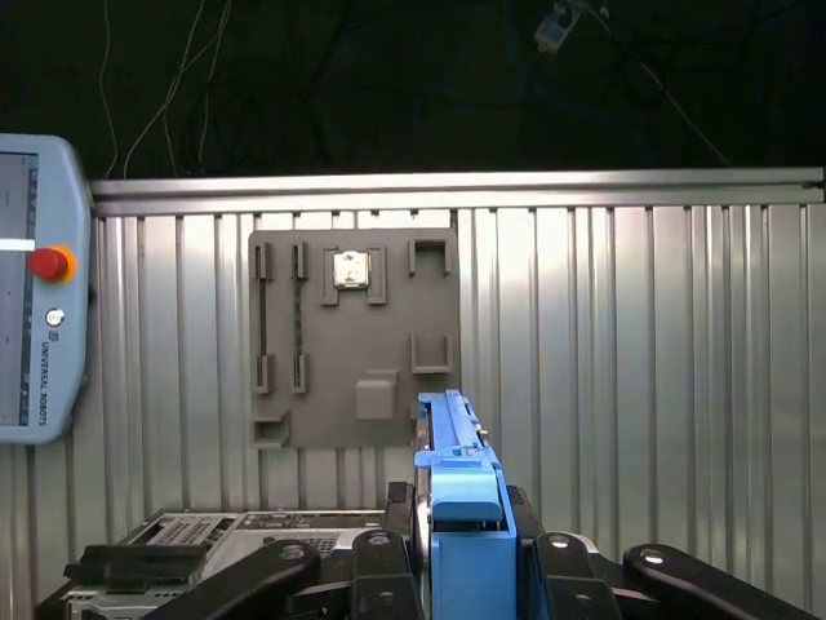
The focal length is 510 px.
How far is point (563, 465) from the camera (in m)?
0.522
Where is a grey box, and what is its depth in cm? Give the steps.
Position in the image: (345, 354)
Edges: (354, 232), (355, 446)
Size in the image = √((355 − 354)² + (446 − 232)²) = 214 px
True size ≈ 21.4 cm
Distance from the camera = focal length × true size ÷ size in the image = 510 × 21.4 ÷ 214 = 51.0 cm
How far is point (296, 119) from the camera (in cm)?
134.2
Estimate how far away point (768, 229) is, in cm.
52.4
